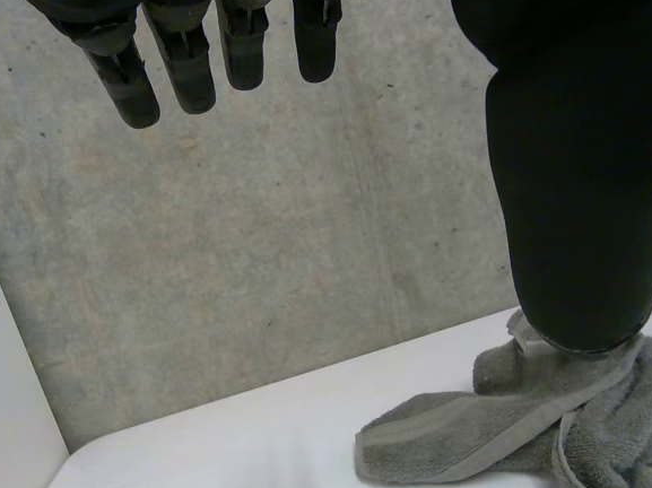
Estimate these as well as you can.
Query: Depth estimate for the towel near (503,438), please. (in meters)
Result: 0.397 m.
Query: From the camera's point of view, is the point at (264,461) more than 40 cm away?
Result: Yep.
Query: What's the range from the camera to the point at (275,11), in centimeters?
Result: 66.8 cm.
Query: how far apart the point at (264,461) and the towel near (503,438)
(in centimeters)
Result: 28.8 cm.
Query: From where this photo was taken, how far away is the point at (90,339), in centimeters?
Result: 69.4 cm.
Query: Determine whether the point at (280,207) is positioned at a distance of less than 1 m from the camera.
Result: Yep.
